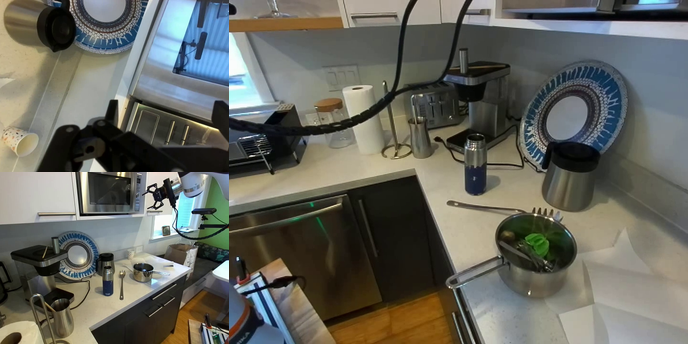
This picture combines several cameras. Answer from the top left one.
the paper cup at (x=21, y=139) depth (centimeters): 63.0
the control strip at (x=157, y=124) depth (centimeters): 27.5
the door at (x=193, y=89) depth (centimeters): 23.4
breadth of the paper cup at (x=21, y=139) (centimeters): 8.2
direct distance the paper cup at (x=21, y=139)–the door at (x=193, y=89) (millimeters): 650
